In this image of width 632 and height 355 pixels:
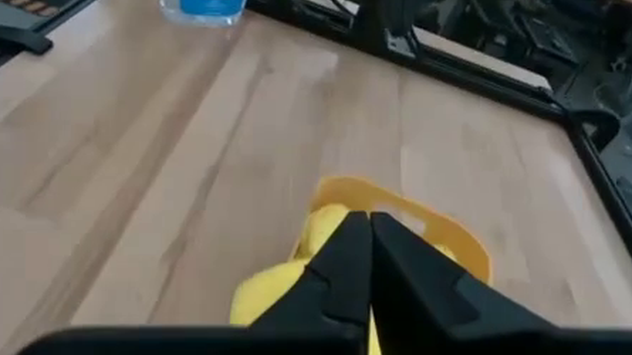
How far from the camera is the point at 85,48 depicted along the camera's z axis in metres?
0.491

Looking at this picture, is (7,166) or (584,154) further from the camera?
(584,154)

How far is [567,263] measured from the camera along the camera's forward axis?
19.57 inches

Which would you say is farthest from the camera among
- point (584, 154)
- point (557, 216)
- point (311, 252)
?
point (584, 154)

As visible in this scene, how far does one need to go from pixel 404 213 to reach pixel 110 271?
0.720 feet

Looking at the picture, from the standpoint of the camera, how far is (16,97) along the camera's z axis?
0.414m

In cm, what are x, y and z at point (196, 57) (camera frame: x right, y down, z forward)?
(-14.3, -14.5, 54.7)

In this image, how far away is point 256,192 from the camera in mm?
426

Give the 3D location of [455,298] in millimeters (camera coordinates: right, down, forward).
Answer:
(20, 17, 66)

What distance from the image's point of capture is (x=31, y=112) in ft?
1.334

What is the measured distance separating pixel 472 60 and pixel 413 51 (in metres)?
0.164

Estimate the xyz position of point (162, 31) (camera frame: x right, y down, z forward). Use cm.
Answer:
(-19.1, -18.1, 56.3)

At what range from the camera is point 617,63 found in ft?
11.101

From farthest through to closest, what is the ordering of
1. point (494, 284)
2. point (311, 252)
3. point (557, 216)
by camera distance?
1. point (557, 216)
2. point (494, 284)
3. point (311, 252)

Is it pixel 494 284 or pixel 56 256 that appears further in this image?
pixel 494 284

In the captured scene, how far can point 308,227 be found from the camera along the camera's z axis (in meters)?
0.327

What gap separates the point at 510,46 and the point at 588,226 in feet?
5.926

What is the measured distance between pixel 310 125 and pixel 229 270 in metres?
0.221

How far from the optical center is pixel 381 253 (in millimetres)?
85

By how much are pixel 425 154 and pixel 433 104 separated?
0.415 feet

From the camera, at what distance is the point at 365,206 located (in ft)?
1.225

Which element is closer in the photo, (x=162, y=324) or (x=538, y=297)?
(x=162, y=324)
